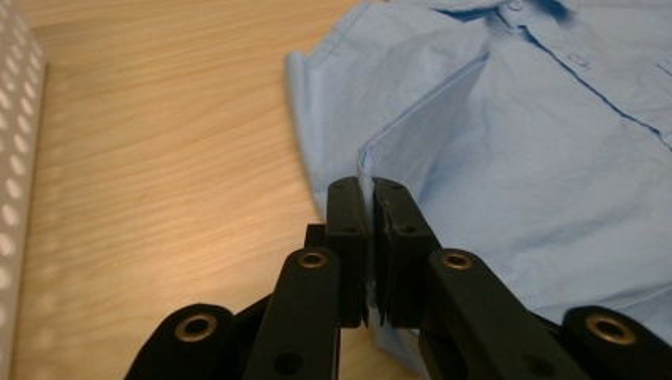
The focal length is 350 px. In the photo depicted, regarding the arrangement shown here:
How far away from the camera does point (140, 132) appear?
0.188 metres

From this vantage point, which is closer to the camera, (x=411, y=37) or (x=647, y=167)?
(x=647, y=167)

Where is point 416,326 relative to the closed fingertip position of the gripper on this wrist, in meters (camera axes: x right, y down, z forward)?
(0.009, 0.025, -0.032)

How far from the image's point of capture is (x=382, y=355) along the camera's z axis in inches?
4.68

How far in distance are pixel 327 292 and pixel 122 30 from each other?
0.898 feet

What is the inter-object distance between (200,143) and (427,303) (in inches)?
5.89

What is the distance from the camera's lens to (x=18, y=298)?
0.135m

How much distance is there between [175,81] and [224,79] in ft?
0.100

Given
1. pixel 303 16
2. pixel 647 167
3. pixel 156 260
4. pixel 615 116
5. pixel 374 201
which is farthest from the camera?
pixel 303 16

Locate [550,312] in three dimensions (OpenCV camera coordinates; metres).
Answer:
(0.074, 0.042, 0.118)

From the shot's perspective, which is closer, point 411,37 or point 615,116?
point 615,116

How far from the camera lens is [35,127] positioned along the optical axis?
0.602ft

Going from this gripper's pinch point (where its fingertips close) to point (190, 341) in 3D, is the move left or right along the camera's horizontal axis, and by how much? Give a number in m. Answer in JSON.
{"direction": "left", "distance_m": 0.033}

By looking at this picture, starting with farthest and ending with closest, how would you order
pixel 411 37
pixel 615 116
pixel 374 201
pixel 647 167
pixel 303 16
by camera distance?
pixel 303 16 → pixel 411 37 → pixel 615 116 → pixel 647 167 → pixel 374 201

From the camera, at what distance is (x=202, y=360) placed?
52mm

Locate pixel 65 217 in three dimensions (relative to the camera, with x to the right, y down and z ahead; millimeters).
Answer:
(-124, 13, 157)

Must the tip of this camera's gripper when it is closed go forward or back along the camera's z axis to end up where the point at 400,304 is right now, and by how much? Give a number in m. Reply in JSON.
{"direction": "back", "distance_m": 0.033}

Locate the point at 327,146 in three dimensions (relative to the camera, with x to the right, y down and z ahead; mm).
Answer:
(-5, -23, 179)

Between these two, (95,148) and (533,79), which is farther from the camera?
(533,79)

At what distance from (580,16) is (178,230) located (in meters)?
0.306

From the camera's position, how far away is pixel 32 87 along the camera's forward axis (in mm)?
193

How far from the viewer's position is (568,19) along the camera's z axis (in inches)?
9.81

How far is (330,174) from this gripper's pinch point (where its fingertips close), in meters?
0.057

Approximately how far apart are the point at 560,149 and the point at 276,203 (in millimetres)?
149

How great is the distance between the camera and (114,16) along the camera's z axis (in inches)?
10.16

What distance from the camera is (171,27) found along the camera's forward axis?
0.250 metres

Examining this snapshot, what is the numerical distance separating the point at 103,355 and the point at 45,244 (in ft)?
0.201
